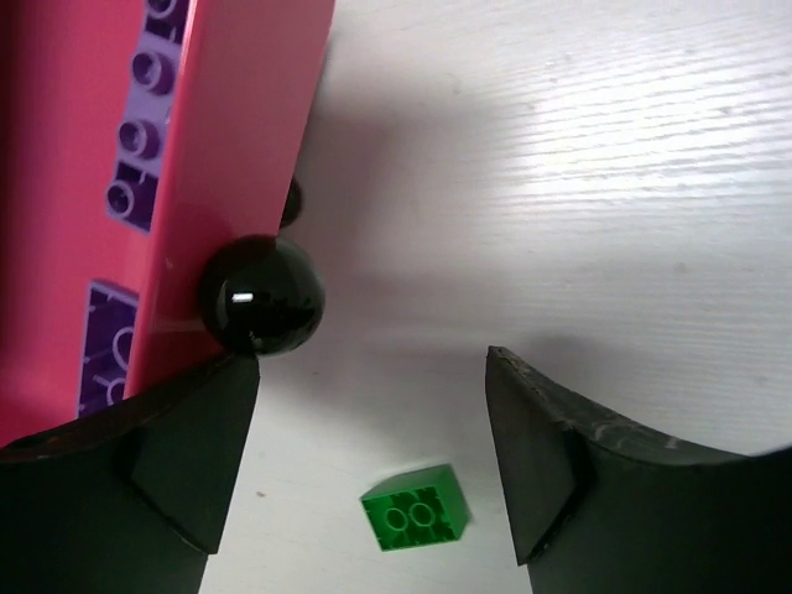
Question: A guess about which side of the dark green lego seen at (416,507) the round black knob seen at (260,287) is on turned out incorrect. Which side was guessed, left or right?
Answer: right

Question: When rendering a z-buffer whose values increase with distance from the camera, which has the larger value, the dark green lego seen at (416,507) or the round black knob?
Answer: the dark green lego

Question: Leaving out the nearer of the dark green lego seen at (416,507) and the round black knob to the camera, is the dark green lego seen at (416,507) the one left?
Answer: yes

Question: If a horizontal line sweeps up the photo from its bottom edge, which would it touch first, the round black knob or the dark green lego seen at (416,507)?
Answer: the dark green lego

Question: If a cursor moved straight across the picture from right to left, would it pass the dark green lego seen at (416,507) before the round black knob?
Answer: yes

